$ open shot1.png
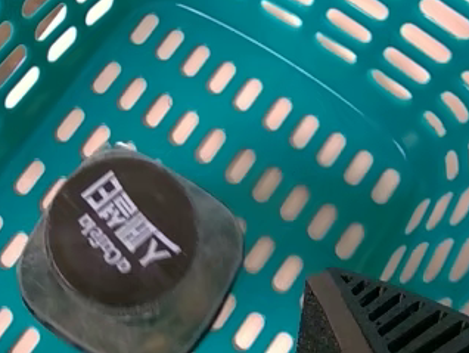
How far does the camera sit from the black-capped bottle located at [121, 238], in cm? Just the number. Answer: 13.6
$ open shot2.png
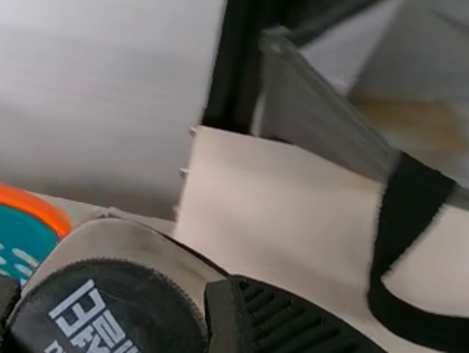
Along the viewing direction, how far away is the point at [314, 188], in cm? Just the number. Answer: 44.8
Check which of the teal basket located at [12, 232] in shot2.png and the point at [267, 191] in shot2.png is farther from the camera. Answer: point at [267, 191] in shot2.png
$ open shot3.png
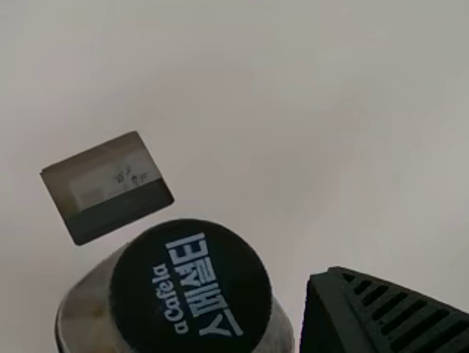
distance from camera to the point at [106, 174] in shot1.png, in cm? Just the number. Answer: 14.1
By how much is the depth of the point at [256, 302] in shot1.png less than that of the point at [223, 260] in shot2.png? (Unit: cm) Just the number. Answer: 9.4
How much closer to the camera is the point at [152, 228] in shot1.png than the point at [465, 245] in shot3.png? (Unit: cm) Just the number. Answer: 20.3
